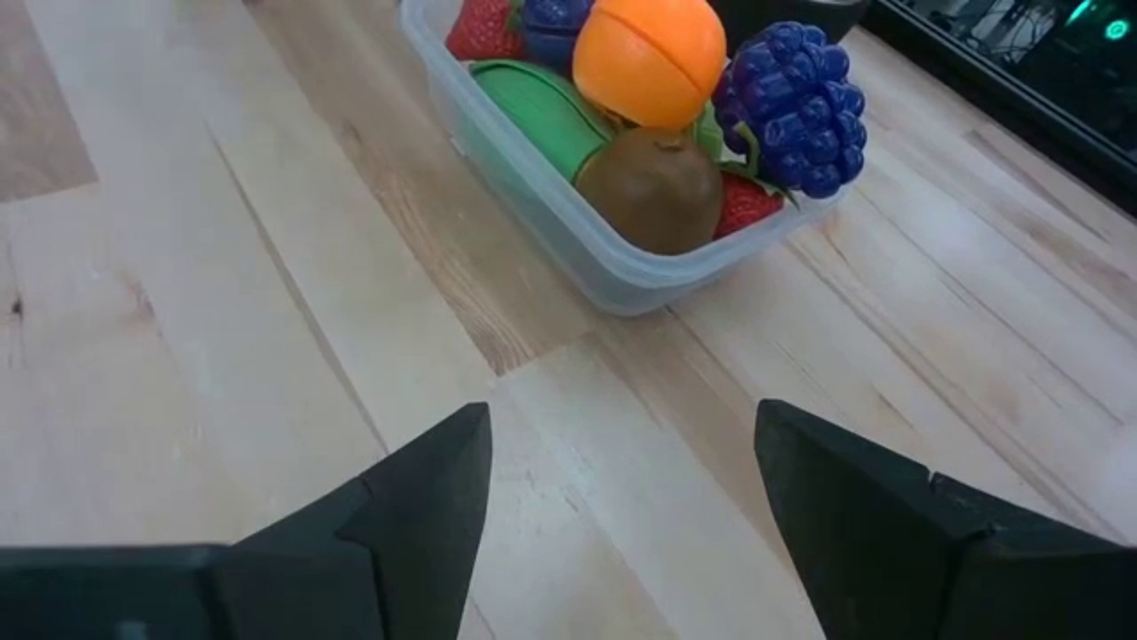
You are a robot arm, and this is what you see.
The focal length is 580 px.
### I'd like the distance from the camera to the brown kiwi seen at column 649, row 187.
18.5 centimetres from the camera.

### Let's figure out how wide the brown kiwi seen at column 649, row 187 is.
About 4.7 centimetres.

